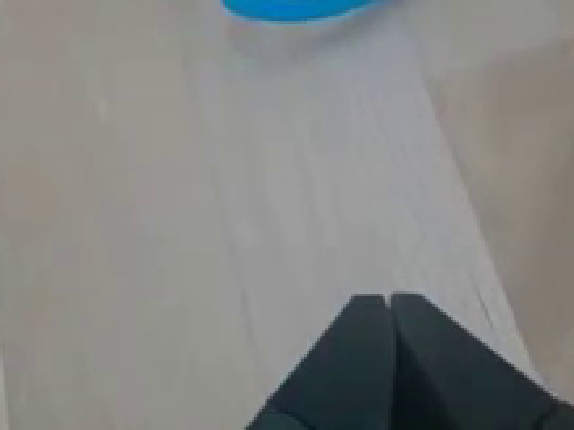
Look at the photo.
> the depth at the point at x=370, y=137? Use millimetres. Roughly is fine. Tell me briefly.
Roughly 171 millimeters from the viewpoint.
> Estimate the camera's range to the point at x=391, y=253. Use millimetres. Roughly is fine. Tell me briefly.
160 millimeters or so.
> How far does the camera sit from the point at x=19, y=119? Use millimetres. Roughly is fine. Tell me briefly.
Depth: 182 millimeters.
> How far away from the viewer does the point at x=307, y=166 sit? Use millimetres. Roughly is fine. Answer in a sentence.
I'd say 170 millimeters.
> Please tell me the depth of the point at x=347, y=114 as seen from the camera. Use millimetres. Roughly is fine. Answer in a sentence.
I'd estimate 174 millimeters.
